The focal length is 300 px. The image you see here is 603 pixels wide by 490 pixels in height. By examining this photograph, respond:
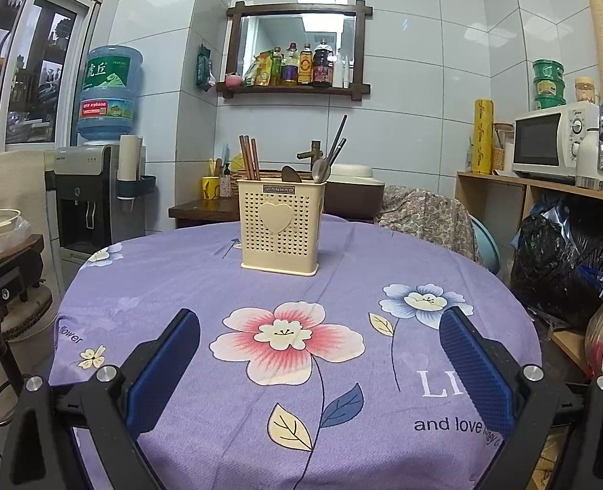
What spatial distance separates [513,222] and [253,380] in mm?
1327

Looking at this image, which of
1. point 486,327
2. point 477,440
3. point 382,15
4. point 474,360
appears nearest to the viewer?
point 474,360

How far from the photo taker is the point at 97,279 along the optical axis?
41.7cm

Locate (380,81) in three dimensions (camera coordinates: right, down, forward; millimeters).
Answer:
(392, -824, 1313)

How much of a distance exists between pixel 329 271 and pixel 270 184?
184mm

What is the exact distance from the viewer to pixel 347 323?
0.360 metres

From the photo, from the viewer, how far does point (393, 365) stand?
0.276 meters

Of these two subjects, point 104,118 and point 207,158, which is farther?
point 207,158

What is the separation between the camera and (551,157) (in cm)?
72.5

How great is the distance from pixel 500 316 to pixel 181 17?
148.7cm

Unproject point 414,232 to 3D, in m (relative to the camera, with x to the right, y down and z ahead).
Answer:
(0.390, -0.041, 0.989)

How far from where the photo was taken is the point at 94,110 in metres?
0.856

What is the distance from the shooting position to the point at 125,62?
33.84 inches

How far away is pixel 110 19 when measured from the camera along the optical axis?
942 millimetres

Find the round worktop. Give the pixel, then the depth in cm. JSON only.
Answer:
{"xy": [202, 280], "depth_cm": 46.3}

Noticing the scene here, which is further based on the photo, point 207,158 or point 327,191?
point 207,158

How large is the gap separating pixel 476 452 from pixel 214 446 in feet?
0.638

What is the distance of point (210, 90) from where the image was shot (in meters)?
1.321
